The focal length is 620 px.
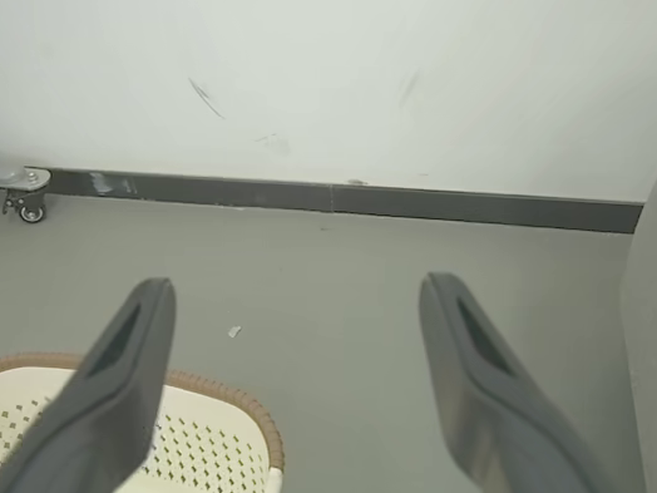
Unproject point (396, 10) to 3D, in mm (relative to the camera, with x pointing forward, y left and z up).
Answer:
(644, -68, 237)

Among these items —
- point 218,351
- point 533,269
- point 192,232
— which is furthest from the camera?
point 192,232

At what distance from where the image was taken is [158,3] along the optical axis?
0.687m

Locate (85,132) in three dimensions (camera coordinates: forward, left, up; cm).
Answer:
(83.1, 33.3, 15.8)

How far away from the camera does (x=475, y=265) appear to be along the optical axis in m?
0.738

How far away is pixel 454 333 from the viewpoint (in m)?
0.094

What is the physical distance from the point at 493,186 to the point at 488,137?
67 mm

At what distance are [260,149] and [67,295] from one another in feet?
1.001

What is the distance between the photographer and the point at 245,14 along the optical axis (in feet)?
2.225

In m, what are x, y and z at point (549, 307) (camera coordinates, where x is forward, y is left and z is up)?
(0.684, -0.233, -0.066)

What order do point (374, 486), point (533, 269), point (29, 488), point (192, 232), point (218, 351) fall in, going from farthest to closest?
point (192, 232)
point (533, 269)
point (218, 351)
point (374, 486)
point (29, 488)

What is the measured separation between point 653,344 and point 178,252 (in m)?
0.553

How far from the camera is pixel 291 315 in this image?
27.48 inches

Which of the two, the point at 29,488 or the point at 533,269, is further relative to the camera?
the point at 533,269

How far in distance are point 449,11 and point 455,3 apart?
0.010 m

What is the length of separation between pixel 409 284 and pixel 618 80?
11.50 inches

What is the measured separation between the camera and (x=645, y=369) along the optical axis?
0.433 meters

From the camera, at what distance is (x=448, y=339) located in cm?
9.5

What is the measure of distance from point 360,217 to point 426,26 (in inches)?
10.16

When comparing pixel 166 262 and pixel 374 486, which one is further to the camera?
pixel 166 262

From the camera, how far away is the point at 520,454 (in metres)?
0.075

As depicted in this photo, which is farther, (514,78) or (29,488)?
(514,78)

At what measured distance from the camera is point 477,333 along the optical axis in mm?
96
